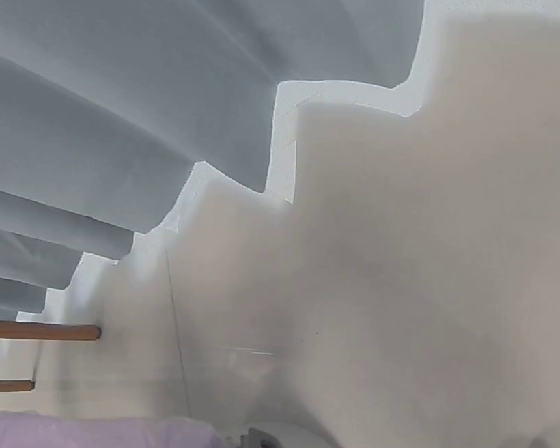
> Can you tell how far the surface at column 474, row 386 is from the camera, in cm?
24.7
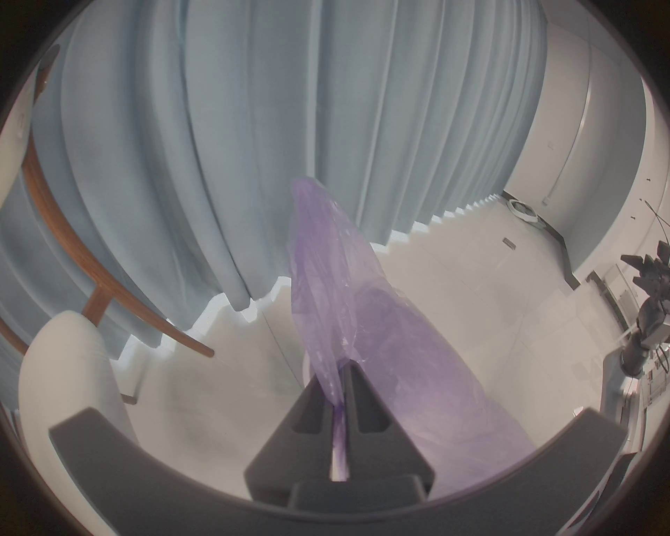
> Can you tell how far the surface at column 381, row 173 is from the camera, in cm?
55.3
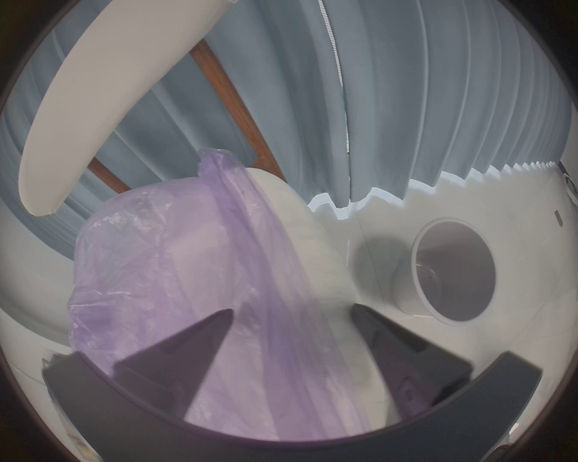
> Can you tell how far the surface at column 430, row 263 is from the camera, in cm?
37.7
